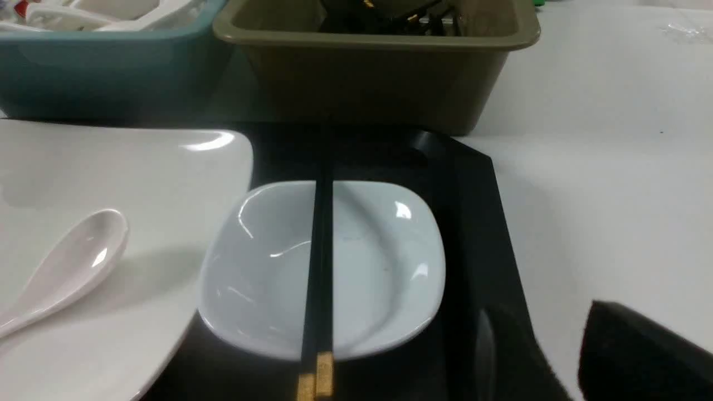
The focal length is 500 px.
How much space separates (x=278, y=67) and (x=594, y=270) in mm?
255

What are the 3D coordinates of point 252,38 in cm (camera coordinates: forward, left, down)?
(34.2, 7.8, -11.6)

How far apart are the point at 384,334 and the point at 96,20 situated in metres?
0.36

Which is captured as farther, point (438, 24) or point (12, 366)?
point (438, 24)

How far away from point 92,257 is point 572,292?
0.889ft

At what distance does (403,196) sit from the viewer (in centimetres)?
28.7

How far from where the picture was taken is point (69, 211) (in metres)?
0.33

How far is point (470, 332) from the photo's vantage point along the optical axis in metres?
0.23

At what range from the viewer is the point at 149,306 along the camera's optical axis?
10.67 inches

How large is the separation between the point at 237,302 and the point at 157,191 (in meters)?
0.13

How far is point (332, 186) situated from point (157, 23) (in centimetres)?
22.2

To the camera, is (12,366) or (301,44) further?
(301,44)

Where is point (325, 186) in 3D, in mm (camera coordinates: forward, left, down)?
(305, 26, -14)

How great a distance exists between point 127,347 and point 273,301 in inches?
2.91

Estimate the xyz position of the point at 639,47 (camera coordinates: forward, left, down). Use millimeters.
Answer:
(527, -282, -169)

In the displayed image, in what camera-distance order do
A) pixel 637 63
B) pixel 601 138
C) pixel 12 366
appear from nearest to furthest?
pixel 12 366, pixel 601 138, pixel 637 63

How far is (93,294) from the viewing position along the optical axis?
28.0 cm

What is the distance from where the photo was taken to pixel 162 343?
0.24m

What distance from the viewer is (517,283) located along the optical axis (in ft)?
0.81

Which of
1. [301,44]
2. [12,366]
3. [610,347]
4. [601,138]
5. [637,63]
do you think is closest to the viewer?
[610,347]

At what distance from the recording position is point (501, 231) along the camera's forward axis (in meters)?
0.28

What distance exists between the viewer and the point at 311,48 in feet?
1.17

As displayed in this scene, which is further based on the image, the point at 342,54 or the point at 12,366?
the point at 342,54
